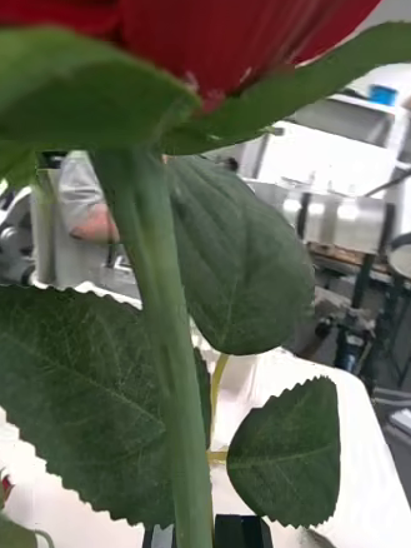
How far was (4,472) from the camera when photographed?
58.0 cm

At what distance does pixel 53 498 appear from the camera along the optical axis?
0.56 metres

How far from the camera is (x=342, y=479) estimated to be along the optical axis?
730 millimetres

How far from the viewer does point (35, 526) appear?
518 millimetres

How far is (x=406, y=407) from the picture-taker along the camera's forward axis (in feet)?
9.14

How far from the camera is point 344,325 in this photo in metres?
1.38

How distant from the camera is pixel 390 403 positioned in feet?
9.15

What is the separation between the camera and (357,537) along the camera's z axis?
0.62m

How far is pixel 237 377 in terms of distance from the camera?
84.9 cm
